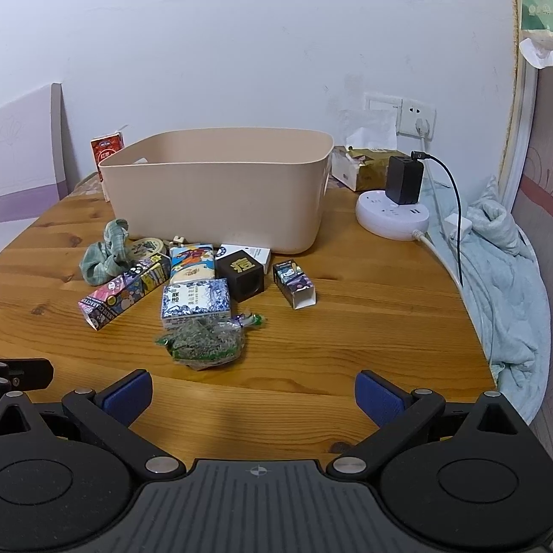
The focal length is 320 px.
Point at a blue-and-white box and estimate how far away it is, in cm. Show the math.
Location: (195, 300)
Endpoints: (161, 308), (229, 297)
Apparent span = sqrt((229 - 161)**2 + (308 - 297)**2) = 69 px
Real span ~ 6.4 cm
Depth = focal length * real span / apparent span = 320 * 6.4 / 69 = 29.7 cm
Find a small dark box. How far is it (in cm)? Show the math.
Location: (295, 282)
Endpoints: (279, 262), (309, 306)
Apparent span = sqrt((309 - 279)**2 + (306 - 262)**2) = 53 px
Real span ~ 5.4 cm
Depth = focal length * real span / apparent span = 320 * 5.4 / 53 = 32.6 cm
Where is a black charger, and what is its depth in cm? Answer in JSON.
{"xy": [404, 180], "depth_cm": 39.8}
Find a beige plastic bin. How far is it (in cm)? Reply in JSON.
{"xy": [218, 199], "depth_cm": 33.4}
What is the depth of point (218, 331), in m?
0.263
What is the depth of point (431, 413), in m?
0.075
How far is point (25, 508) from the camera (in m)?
0.035
